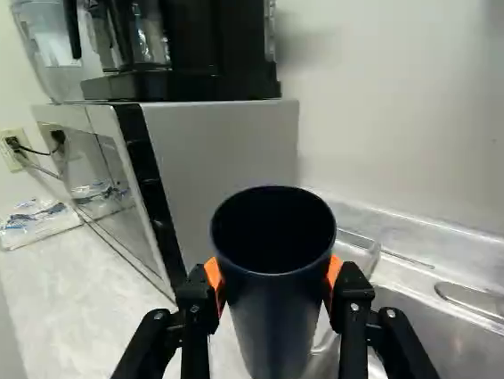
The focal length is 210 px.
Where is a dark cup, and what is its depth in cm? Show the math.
Location: (273, 233)
Edge pixels: (261, 186), (307, 360)
Apparent span = √((307 - 261)² + (360 - 186)²) = 180 px
True span ≈ 15.4 cm
Distance from the camera = focal length × true span / apparent span = 210 × 15.4 / 180 = 18.0 cm
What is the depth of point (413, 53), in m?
0.38
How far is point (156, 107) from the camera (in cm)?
24.1
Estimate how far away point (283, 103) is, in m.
0.42
